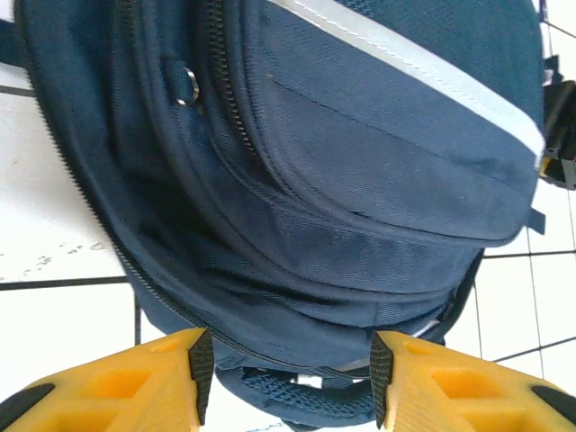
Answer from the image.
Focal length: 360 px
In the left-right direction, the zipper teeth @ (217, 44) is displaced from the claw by 2 cm left.
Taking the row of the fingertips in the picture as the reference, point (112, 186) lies above it.
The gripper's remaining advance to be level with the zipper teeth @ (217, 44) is 4 cm.
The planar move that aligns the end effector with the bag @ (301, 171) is 0 cm right and 4 cm up.
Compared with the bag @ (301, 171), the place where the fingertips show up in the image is lower.
